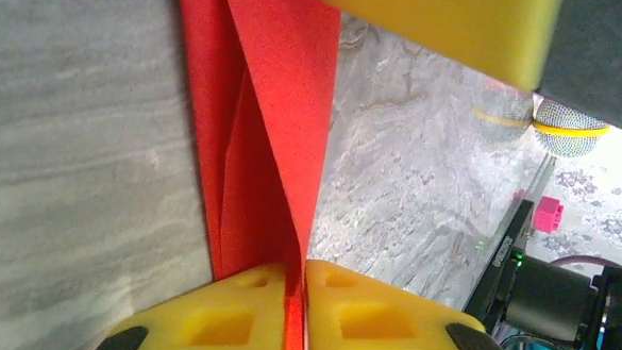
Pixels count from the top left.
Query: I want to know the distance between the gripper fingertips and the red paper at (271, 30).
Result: Approx. 0.056 metres.
